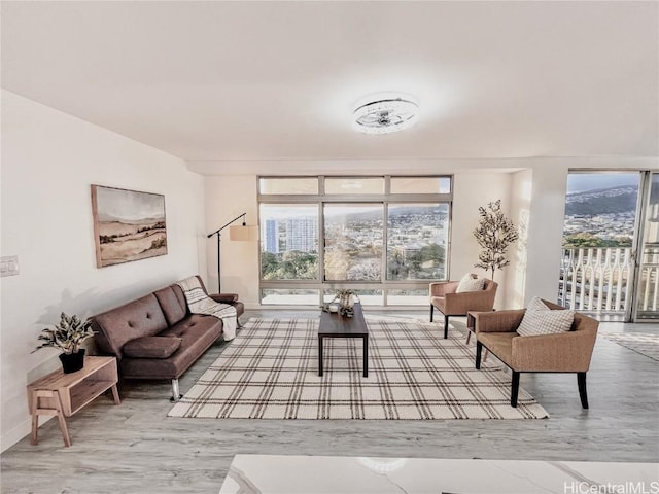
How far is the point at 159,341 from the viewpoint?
270cm

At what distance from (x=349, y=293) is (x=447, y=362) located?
53.6 inches

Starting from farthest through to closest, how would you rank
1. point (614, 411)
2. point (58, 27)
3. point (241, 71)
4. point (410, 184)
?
point (410, 184) > point (614, 411) > point (241, 71) > point (58, 27)

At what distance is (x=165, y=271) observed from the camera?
4.13 m

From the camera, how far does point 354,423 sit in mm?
2309

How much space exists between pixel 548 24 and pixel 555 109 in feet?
4.63

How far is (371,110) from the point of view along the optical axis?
8.09 feet

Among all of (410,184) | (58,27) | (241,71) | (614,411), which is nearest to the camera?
(58,27)

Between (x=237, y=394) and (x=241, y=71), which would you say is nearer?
(x=241, y=71)

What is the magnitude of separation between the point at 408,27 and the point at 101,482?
330cm

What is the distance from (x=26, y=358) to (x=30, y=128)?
1.78 m

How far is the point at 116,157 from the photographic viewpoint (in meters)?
3.21

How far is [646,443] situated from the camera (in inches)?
83.6

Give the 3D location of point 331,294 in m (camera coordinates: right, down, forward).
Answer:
(0.03, 0.91, 5.54)

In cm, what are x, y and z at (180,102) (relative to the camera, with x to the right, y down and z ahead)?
(-130, -126, 253)

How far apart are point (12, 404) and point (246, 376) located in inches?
67.6

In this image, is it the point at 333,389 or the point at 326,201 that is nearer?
the point at 333,389

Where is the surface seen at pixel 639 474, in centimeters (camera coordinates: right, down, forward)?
(87, 64, 81)

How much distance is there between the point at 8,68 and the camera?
188 centimetres

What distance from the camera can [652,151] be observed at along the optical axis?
406 cm

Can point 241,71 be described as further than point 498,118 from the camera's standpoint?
No

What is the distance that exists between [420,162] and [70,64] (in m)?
4.06

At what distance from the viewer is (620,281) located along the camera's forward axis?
4746mm
